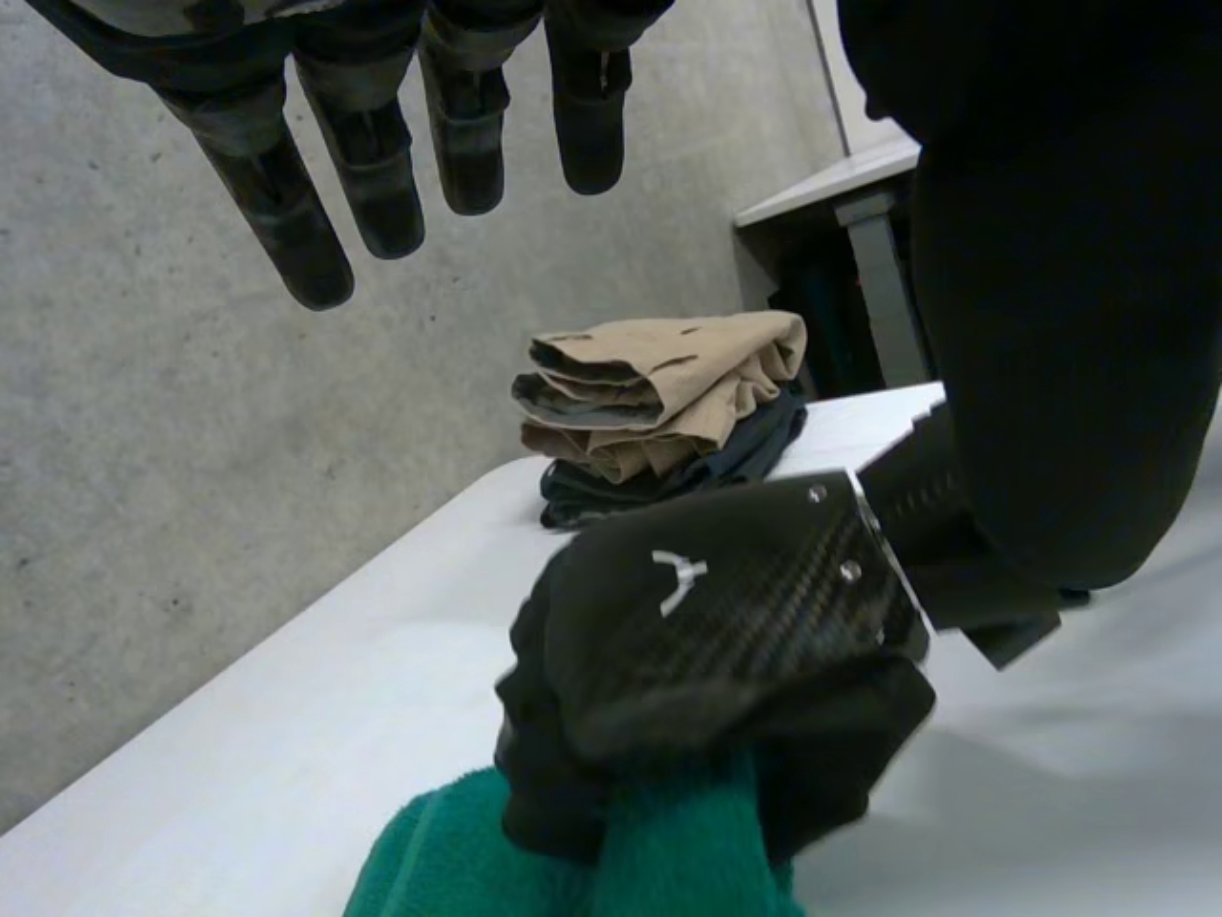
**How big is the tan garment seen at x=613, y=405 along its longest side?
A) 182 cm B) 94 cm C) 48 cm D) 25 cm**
D) 25 cm

